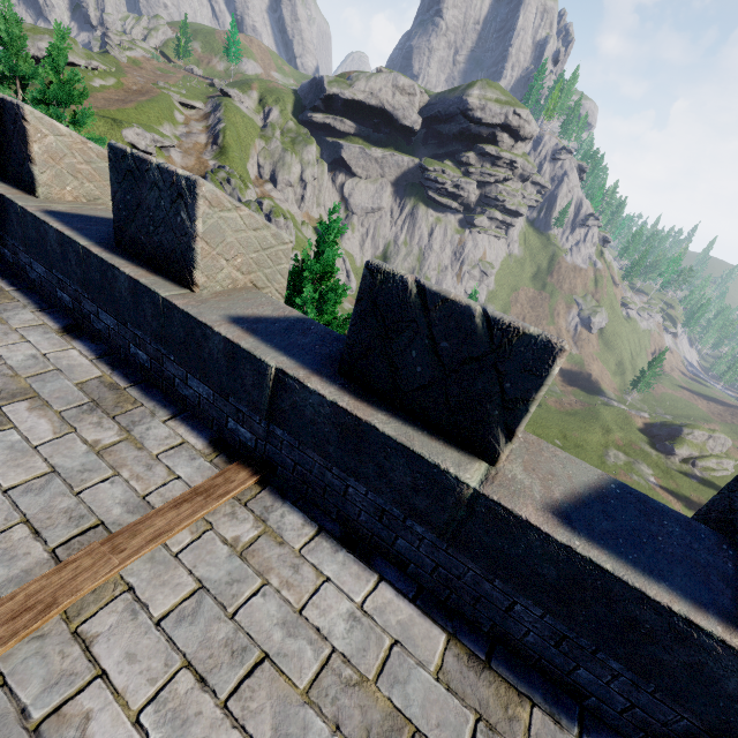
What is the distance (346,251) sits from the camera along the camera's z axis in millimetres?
76000

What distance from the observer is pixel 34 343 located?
386cm

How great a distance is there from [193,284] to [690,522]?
14.0 feet

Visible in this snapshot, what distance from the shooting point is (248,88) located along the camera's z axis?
7338 centimetres

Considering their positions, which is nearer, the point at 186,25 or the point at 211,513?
the point at 211,513

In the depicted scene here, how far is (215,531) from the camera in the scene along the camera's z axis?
2.66 metres

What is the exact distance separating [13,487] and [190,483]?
1.11 metres

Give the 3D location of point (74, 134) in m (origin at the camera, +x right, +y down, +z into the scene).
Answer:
(-3.61, -2.87, 4.52)

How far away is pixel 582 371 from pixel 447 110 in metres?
60.3

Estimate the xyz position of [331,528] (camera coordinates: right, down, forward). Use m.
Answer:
(-0.30, 1.27, 2.92)

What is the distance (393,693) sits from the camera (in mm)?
2113

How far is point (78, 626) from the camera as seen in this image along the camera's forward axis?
202 centimetres

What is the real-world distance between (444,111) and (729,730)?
89.8m

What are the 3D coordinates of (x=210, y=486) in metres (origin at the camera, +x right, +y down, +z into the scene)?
(-1.25, 0.92, 2.90)

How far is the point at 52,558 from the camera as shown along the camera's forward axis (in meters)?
2.26

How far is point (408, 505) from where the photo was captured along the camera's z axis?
2.51 metres

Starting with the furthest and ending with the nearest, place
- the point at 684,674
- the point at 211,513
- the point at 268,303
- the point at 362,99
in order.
1. the point at 362,99
2. the point at 268,303
3. the point at 211,513
4. the point at 684,674

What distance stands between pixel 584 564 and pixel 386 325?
1781 millimetres

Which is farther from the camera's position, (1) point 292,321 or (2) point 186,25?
(2) point 186,25

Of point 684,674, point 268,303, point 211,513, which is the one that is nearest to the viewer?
point 684,674

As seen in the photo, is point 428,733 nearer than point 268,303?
Yes

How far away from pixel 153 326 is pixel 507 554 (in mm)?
3453

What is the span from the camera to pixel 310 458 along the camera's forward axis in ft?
9.47
